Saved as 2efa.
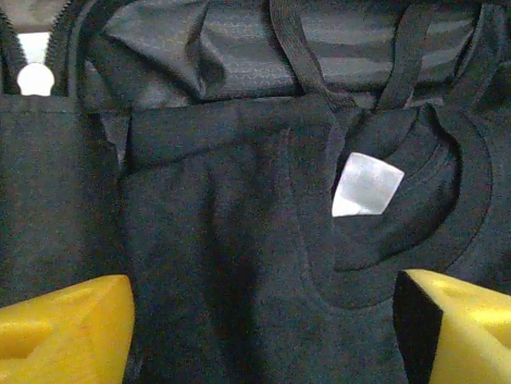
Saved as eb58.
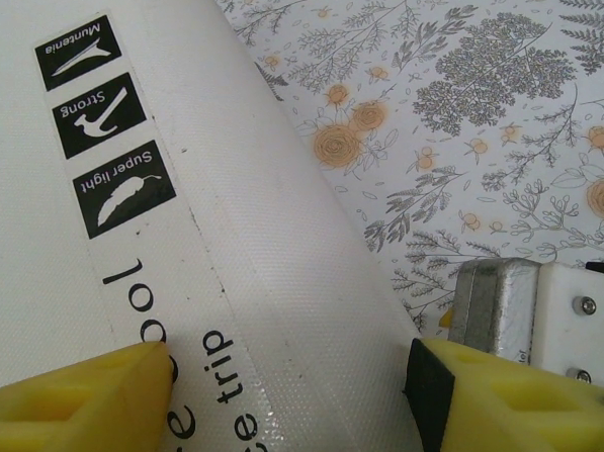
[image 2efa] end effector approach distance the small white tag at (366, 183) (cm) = 13.5
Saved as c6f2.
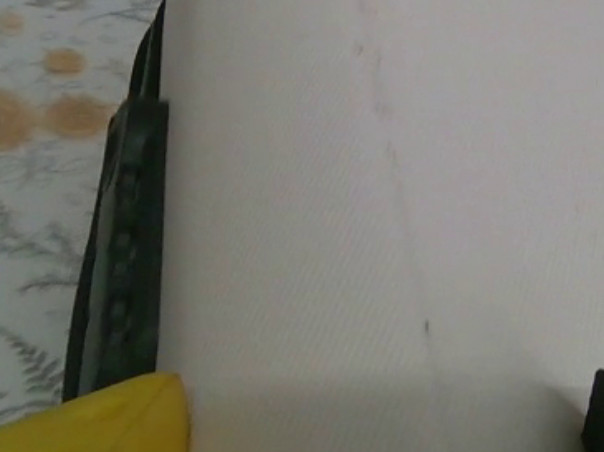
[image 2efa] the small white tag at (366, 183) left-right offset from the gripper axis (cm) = right 5.9
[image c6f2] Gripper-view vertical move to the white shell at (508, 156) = up
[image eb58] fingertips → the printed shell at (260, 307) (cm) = 2.6
